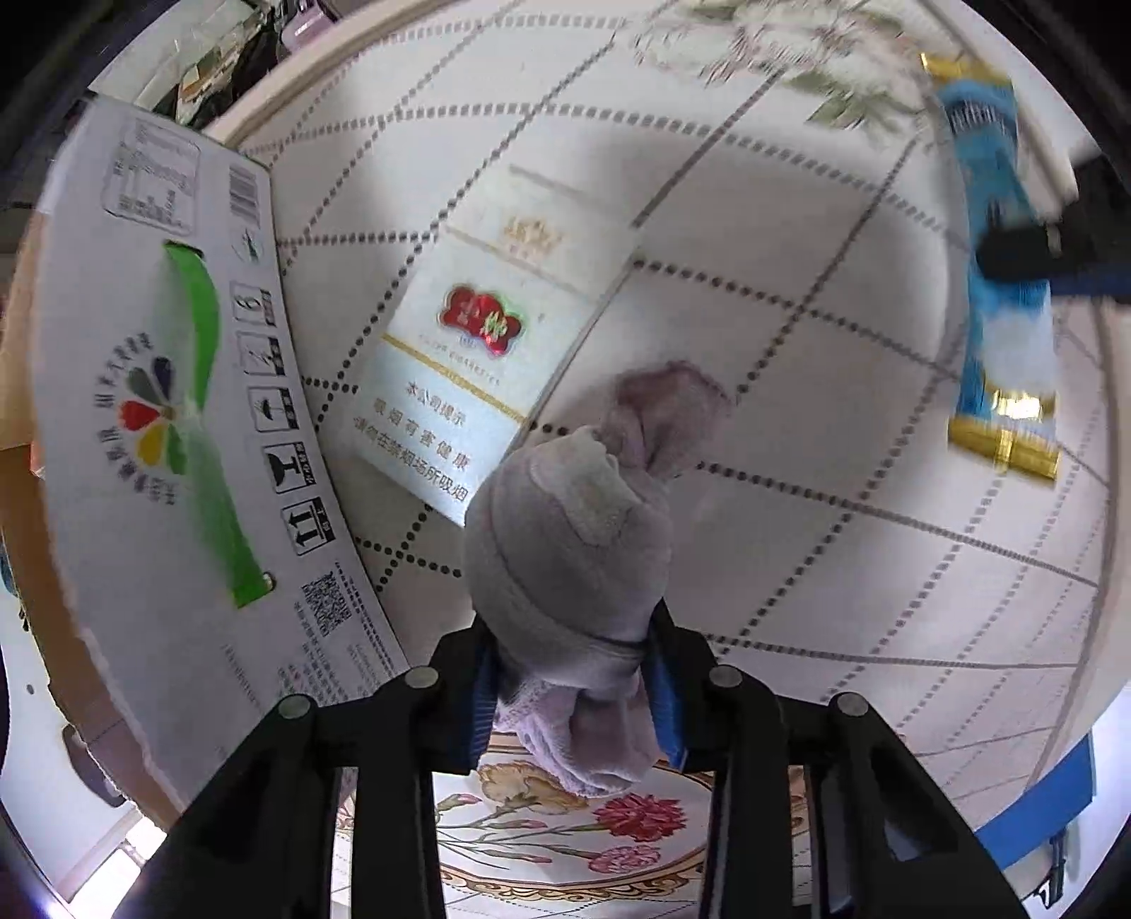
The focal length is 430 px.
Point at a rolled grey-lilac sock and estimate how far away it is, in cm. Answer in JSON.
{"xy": [580, 538], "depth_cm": 8.8}
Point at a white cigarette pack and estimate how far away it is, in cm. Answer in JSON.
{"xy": [481, 340], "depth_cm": 11.9}
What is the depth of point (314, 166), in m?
0.114
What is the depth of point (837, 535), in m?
0.117
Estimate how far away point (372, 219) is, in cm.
11.6
